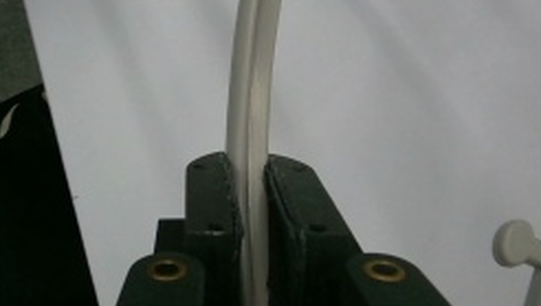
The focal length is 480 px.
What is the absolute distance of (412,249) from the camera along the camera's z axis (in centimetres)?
19.9

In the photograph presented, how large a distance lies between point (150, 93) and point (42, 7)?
10.4 centimetres

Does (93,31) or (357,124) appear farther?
(93,31)

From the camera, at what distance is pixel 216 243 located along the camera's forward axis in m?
0.08

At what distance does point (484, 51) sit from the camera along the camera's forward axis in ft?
0.77

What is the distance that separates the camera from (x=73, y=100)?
0.813ft

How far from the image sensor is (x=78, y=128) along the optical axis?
0.786 ft

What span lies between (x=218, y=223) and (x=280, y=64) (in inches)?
6.89

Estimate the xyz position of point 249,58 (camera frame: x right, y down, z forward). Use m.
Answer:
(-0.005, -0.022, 0.114)

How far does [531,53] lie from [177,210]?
0.17 meters

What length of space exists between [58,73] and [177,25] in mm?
72

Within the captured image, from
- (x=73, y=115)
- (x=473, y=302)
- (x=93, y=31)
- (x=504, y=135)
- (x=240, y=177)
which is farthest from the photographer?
(x=93, y=31)

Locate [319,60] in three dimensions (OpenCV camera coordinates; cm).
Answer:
(2.4, -4.6, 24.3)

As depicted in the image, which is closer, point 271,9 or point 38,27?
point 271,9

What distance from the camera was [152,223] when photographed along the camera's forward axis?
21.3 centimetres

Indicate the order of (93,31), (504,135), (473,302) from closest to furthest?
(473,302)
(504,135)
(93,31)

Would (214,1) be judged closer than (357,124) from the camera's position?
No

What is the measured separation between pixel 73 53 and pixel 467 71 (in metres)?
0.20

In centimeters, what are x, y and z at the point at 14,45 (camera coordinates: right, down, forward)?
(-65.6, -27.9, 115.4)

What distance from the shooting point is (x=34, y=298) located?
23.5 cm

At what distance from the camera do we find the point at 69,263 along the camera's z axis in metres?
0.26

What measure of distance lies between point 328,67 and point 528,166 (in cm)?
9.5

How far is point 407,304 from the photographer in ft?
0.22
